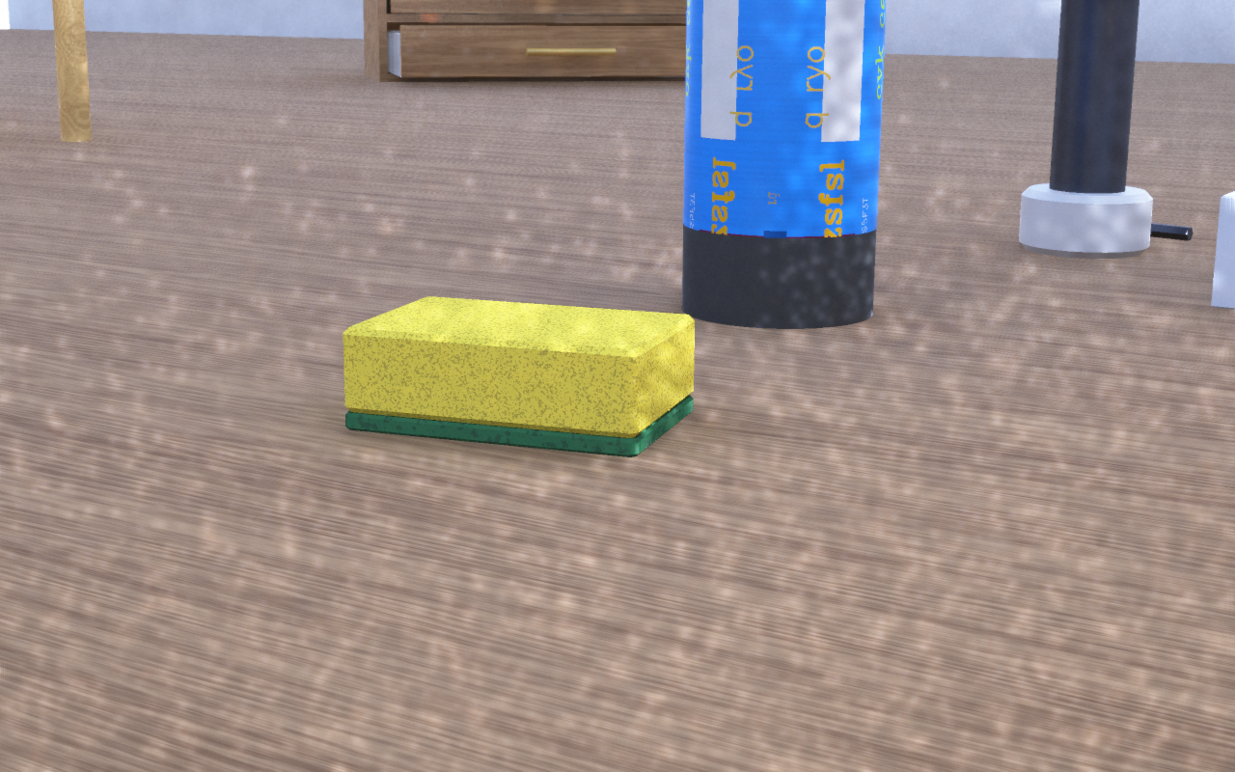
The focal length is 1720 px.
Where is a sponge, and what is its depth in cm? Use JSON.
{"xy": [521, 374], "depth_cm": 54.8}
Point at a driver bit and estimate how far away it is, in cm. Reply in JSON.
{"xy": [1171, 232], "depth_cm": 103.3}
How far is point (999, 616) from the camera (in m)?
0.408
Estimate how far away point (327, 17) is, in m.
4.897
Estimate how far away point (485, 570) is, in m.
0.437
